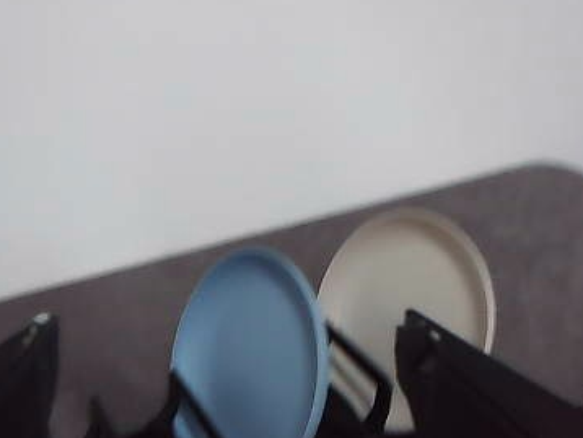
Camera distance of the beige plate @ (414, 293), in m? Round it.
0.70 m
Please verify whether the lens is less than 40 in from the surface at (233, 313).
yep
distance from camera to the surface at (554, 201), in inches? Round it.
43 in
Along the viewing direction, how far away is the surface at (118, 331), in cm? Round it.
82 cm
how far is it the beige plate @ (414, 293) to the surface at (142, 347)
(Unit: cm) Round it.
30 cm
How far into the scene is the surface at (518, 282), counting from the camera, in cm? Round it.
90 cm
